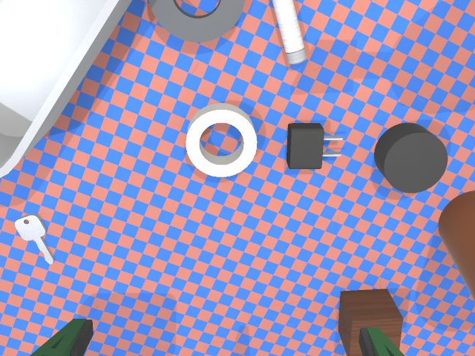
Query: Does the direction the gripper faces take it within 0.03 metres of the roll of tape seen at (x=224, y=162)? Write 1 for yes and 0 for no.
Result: 1
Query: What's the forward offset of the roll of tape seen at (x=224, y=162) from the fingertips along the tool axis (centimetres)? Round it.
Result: around 22 centimetres
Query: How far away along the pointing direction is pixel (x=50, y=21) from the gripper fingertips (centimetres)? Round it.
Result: around 22 centimetres
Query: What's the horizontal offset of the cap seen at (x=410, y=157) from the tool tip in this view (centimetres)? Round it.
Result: right: 12 centimetres
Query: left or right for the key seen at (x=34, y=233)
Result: left
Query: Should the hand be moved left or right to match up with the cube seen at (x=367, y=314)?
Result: right
